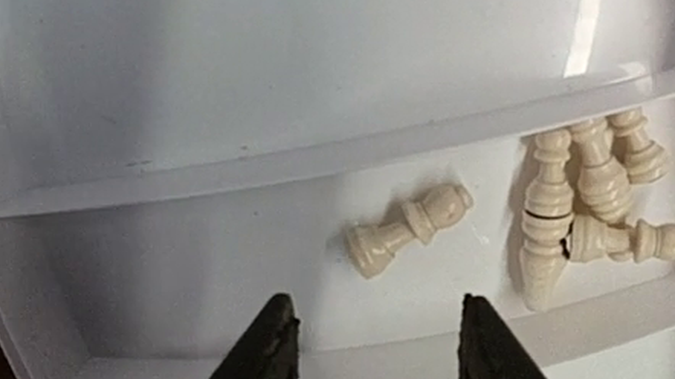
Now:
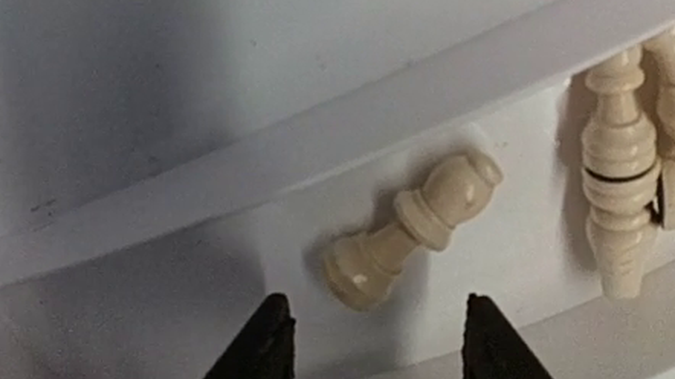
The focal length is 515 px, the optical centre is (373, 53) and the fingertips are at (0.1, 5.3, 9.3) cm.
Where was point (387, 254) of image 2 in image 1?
[392, 240]
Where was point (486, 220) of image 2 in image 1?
[457, 235]
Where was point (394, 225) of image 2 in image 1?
[400, 221]
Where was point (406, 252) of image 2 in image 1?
[405, 242]
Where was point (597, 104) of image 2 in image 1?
[539, 169]
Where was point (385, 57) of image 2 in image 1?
[417, 115]
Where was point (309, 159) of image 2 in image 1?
[353, 161]
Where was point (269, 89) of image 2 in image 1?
[340, 119]
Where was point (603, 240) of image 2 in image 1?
[529, 261]
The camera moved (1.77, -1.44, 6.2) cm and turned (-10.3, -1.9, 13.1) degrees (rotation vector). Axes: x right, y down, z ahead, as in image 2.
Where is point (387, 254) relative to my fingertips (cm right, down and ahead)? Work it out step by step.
Same point in image 1: (392, 240)
Lens distortion: small
Without the rotation = (392, 240) rotated by (10.3, 1.9, -13.1) degrees = (438, 131)
Parallax in y = 131 − 254 = -123 px
Pixels from centre = 131 − 53 = 78 px
Depth = (focal length × move down − pixels from centre × move ahead) ÷ parallax = (515 × (-1.44) − 78 × 6.2) ÷ (-123) = (-741.6 − 483.6) ÷ (-123) = -1225.2 ÷ (-123) = 10.0 cm
Right of the camera ≈ 0.3 cm
Down from the camera ≈ 4.1 cm
Offset = (right, down, depth) − fingertips = (0.3, 4.1, 10.0) − (0.1, 5.3, 9.3) = (0.2, -1.2, 0.7) cm
Would closing now pinch that exact spot? maybe
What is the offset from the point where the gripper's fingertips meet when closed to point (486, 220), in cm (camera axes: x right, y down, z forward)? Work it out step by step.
Same point in image 1: (457, 235)
Lens distortion: small
Without the rotation = (457, 235) rotated by (10.3, 1.9, -13.1) degrees = (498, 113)
Parallax in y = 113 − 220 = -107 px
Pixels from centre = 113 − 53 = 60 px
Depth = (focal length × move down − pixels from centre × move ahead) ÷ parallax = (515 × (-1.44) − 60 × 6.2) ÷ (-107) = (-741.6 − 372) ÷ (-107) = -1113.6 ÷ (-107) = 10.4 cm
Right of the camera ≈ 2.4 cm
Down from the camera ≈ 3.6 cm
Offset = (right, down, depth) − fingertips = (2.4, 3.6, 10.4) − (0.1, 5.3, 9.3) = (2.3, -1.7, 1.1) cm
Would closing now pinch that exact spot? no
